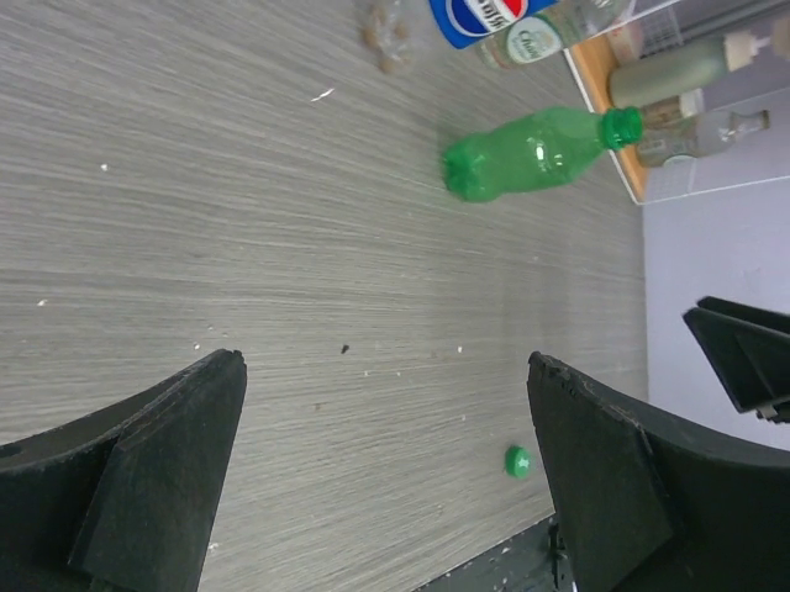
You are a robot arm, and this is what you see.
Operator: Lateral avoidance of the bottle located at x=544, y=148: which direction should the gripper move? Answer in JSON.
Robot: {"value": "left"}
Operator: Answer right or left: which side of the gripper is the blue label on in the image? Answer in JSON.
Robot: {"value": "right"}
Operator: Should the blue label go down or up in the frame in order to reach the bottle? Answer in JSON.
Robot: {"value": "down"}
